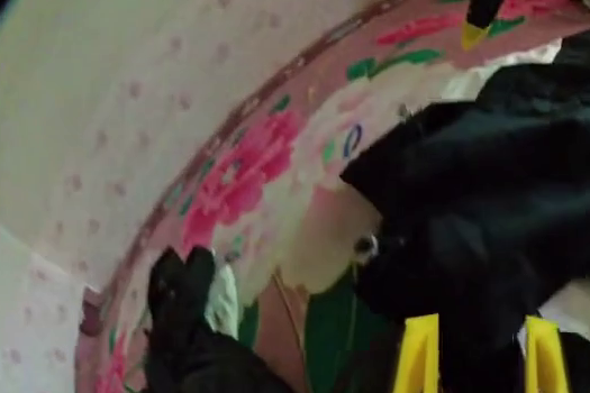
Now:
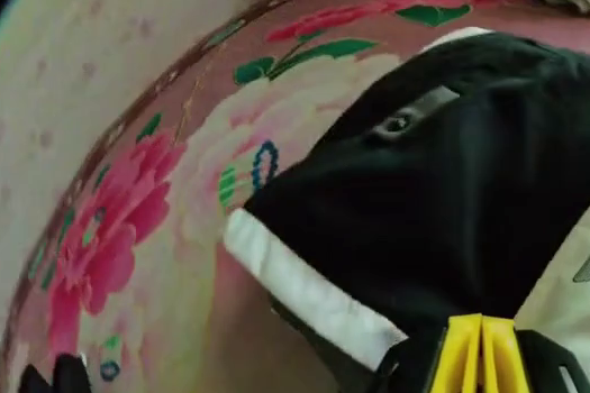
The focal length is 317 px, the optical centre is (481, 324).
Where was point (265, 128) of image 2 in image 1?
[359, 115]
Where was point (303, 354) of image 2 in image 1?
[343, 240]
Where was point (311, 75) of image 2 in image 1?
[396, 77]
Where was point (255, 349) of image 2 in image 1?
[321, 238]
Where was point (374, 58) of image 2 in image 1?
[439, 67]
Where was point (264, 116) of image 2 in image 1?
[360, 106]
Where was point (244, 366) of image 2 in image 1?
[312, 247]
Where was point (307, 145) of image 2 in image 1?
[379, 128]
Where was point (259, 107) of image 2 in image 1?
[358, 99]
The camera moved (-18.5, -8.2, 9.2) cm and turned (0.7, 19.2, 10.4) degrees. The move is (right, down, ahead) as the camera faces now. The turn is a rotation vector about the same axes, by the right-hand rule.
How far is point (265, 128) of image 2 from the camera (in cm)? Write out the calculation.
Same point in image 1: (359, 115)
Lens distortion: too large to triangulate
Depth ≈ 31.9 cm
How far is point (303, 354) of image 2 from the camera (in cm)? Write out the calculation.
Same point in image 1: (343, 240)
Lens distortion: too large to triangulate
Depth ≈ 21.4 cm
